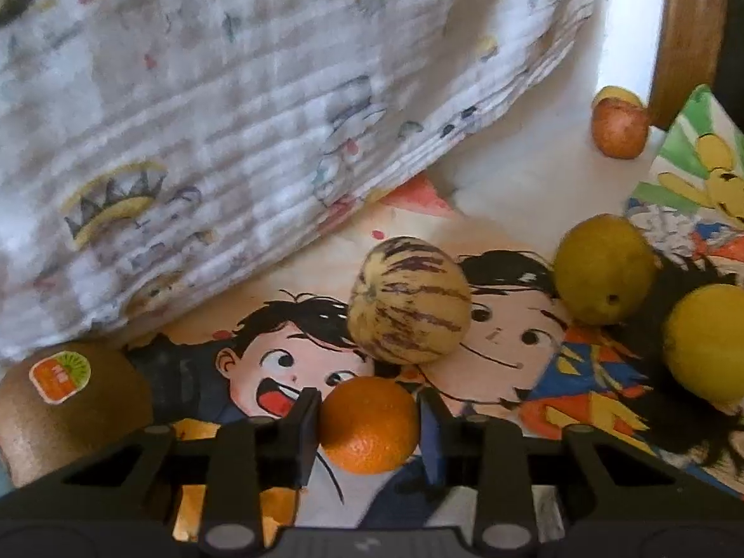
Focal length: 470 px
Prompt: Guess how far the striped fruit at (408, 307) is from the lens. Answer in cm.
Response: I'd estimate 17.7 cm.

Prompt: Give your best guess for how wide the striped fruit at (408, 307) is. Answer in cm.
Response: Best guess: 4.9 cm.

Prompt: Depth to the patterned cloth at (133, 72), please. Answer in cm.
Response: Depth: 11.6 cm.

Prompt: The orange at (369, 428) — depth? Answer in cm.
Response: It's roughly 13.4 cm from the lens.

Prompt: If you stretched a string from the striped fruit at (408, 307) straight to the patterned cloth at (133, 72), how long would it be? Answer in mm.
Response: They're about 126 mm apart.

